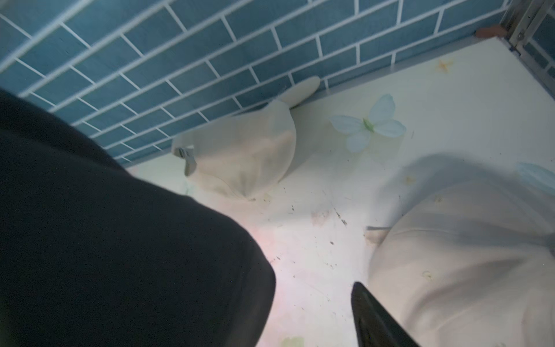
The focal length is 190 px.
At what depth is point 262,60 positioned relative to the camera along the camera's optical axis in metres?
0.351

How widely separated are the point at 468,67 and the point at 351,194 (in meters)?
0.265

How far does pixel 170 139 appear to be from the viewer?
0.508 meters

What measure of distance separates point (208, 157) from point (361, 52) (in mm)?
318

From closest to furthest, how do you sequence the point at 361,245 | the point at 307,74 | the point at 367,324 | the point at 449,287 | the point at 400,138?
the point at 367,324 → the point at 449,287 → the point at 361,245 → the point at 400,138 → the point at 307,74

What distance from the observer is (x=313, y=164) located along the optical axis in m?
0.338

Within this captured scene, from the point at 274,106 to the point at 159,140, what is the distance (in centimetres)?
40.7

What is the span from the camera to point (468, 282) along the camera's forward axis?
5.98 inches

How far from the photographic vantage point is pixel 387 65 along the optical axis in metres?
0.369

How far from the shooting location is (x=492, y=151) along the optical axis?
252mm

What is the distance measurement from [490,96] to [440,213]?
23.1 centimetres

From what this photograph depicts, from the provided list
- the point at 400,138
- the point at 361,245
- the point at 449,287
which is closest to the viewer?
the point at 449,287

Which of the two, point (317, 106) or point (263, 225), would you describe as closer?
point (263, 225)

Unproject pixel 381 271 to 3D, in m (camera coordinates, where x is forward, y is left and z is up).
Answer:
(0.209, -0.110, -0.092)

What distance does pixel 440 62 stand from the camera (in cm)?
32.6

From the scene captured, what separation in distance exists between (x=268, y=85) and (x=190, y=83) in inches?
5.98

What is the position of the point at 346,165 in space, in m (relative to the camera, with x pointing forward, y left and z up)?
(0.315, -0.108, 0.022)

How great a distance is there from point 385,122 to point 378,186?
10.8 cm

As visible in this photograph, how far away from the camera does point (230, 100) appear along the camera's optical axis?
419mm

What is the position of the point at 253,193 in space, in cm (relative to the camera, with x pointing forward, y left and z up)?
(30.7, 4.1, -2.0)

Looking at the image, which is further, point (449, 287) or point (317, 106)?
point (317, 106)

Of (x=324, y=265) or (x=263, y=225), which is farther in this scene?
(x=263, y=225)

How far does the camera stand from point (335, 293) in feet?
0.825
